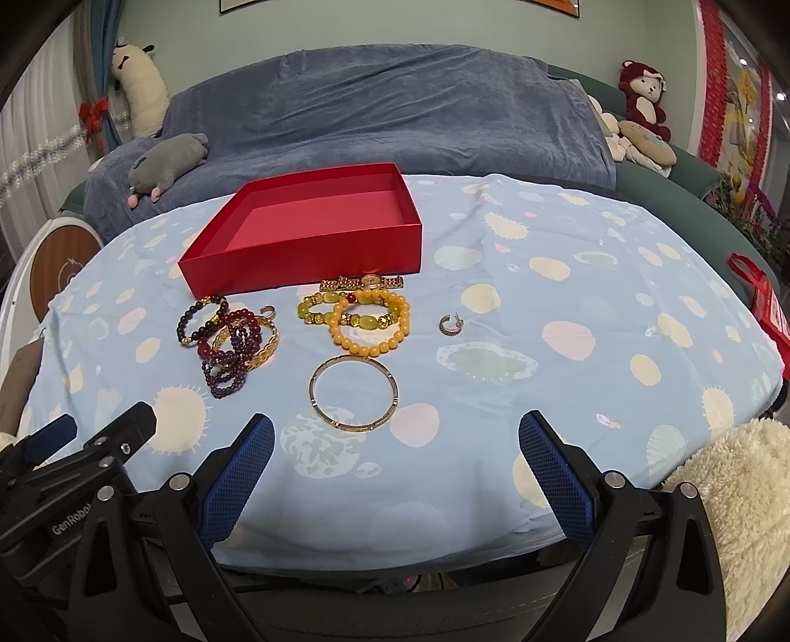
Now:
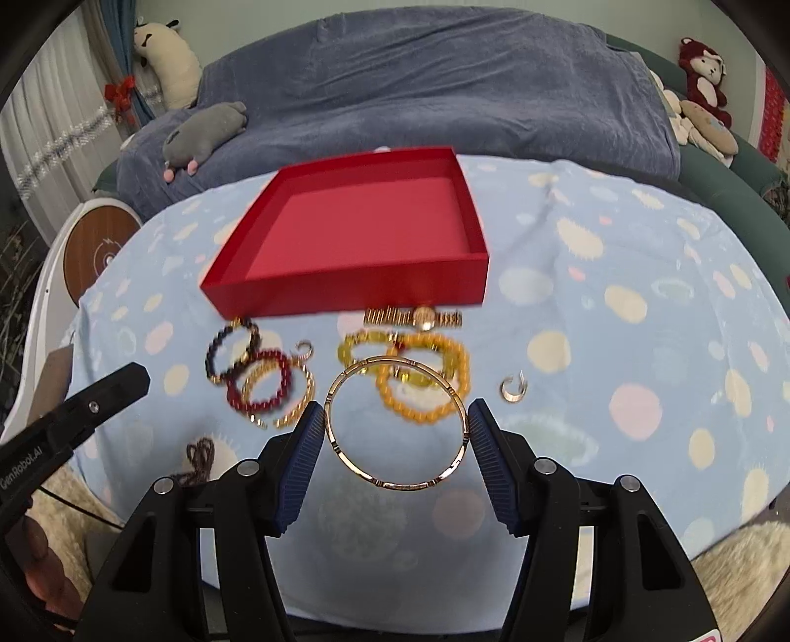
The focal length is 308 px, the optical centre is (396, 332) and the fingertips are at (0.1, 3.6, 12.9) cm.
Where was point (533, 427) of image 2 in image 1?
[474, 351]
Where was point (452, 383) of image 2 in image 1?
[395, 324]
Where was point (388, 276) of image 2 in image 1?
[339, 250]
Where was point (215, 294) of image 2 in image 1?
[191, 271]
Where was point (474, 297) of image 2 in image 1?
[412, 265]
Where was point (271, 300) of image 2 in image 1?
[240, 276]
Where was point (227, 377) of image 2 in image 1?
[198, 337]
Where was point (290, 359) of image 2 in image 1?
[257, 317]
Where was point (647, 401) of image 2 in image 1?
[579, 332]
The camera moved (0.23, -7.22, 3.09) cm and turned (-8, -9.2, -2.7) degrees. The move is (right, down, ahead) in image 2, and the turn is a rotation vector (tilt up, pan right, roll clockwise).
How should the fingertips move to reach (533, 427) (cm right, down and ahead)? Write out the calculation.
Match in image 1: (474, 351)
Lens distortion: too large to triangulate
Depth ≈ 17.4 cm
Right of the camera ≈ 8.7 cm
Down from the camera ≈ 6.1 cm
Offset = (right, down, depth) − fingertips = (8.7, 6.1, 17.4) − (0.1, 3.6, 12.9) = (8.6, 2.5, 4.5) cm
Between the fingers? no
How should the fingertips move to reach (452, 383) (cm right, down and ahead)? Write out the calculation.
Match in image 1: (395, 324)
Lens distortion: small
Corrected for the turn = (395, 324) rotated by (8, 9.2, 2.7) degrees = (447, 281)
Parallax in y = 281 − 383 = -102 px
Pixels from centre = 281 − 332 = -51 px
Depth = (focal length × move down − pixels from centre × move ahead) / parallax = (308 × (-7.22) − (-51) × 3.09) / (-102) = (-2223.76 − (-157.59)) / (-102) = -2066.17 / (-102) = 20.3 cm
Right of the camera = (x − centre x) × depth / focal length = (452 − 396) × 20.3 / 308 = 3.7 cm
Down from the camera = (y − centre y) × depth / focal length = (383 − 332) × 20.3 / 308 = 3.4 cm
Offset = (right, down, depth) − fingertips = (3.7, 3.4, 20.3) − (0.1, 3.6, 12.9) = (3.6, -0.2, 7.4) cm
Between the fingers? no
